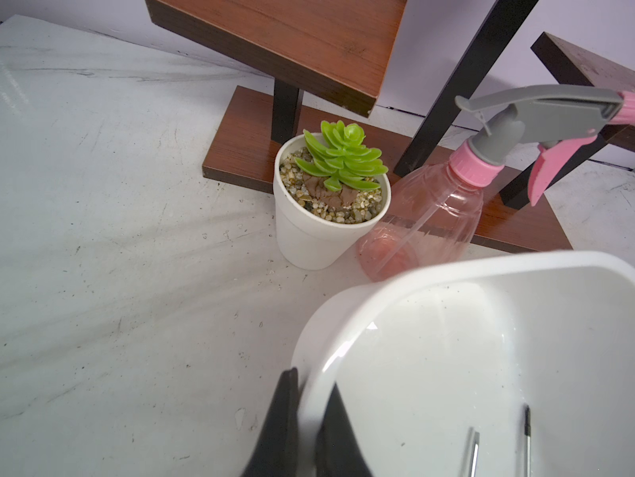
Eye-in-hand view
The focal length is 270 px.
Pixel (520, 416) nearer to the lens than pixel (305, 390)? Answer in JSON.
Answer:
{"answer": false}
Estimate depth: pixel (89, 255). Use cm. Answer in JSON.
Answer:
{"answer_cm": 21.1}
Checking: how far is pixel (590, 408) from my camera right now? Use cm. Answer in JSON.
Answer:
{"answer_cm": 14.6}
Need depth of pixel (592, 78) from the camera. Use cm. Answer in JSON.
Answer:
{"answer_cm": 24.0}
